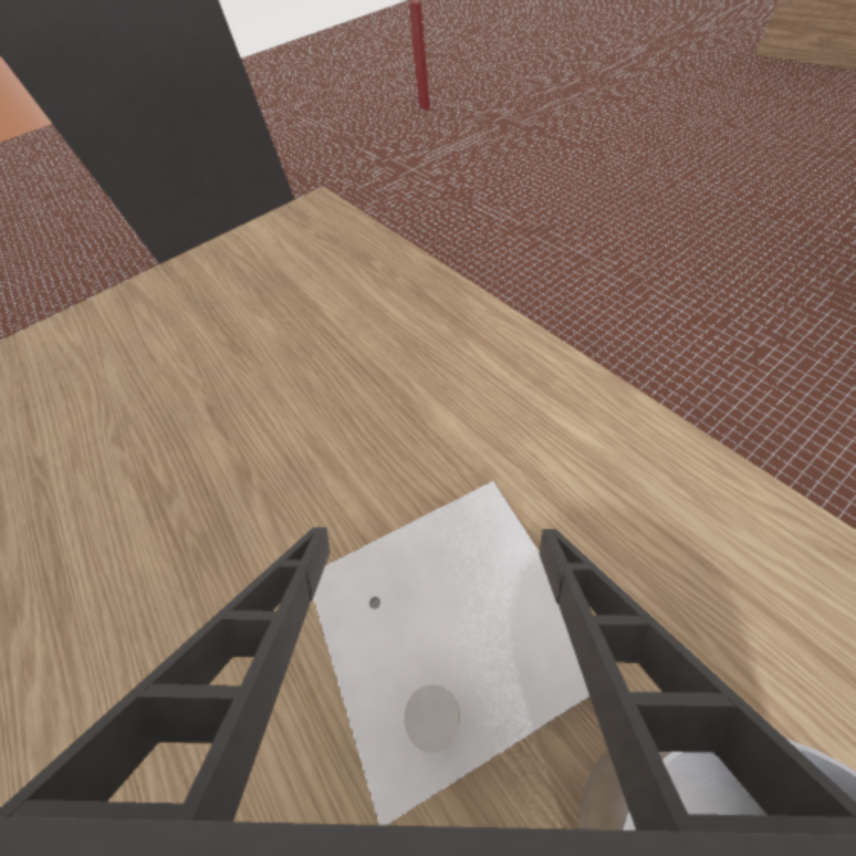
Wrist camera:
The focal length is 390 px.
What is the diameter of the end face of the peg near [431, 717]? Approx. 2.8 cm
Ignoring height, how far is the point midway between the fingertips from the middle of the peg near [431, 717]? Approx. 5.5 cm
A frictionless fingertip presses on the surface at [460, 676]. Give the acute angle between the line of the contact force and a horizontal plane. Approx. 90 degrees
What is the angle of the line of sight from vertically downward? Approx. 33 degrees
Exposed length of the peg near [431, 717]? Approx. 2.0 cm
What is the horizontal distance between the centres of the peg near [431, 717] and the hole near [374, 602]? Approx. 7.0 cm
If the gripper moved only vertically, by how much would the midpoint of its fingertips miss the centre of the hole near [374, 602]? Approx. 5.3 cm
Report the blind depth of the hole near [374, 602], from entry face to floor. Approx. 0.9 cm
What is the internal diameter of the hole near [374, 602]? Approx. 0.8 cm
